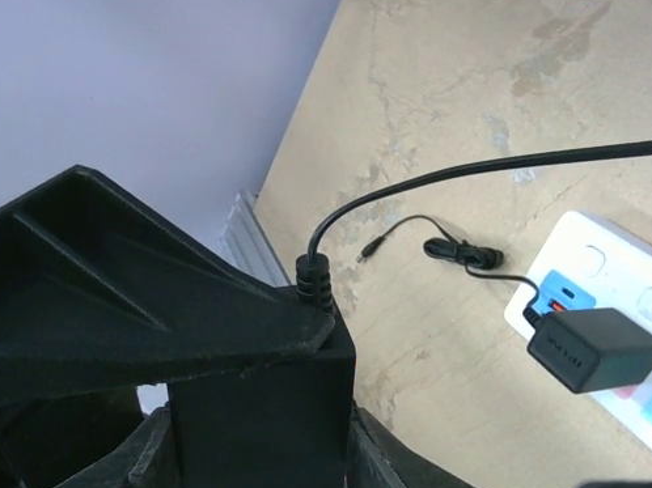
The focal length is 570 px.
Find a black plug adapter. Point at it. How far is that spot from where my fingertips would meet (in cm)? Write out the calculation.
Where the fingertips would meet: pixel (265, 393), depth ≈ 14.8 cm
Black plug adapter: pixel (600, 353), depth ≈ 25.2 cm
Forward = object depth - fingertip depth = 25.2 - 14.8 = 10.4 cm
Right of the fingertips ≈ 14.8 cm
Down from the fingertips ≈ 0.1 cm
Distance = √(forward² + right² + down²) = √(10.4² + 14.8² + 0.1²) = 18.1 cm
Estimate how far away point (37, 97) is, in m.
0.590
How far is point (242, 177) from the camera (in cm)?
75.0
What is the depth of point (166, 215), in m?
0.747
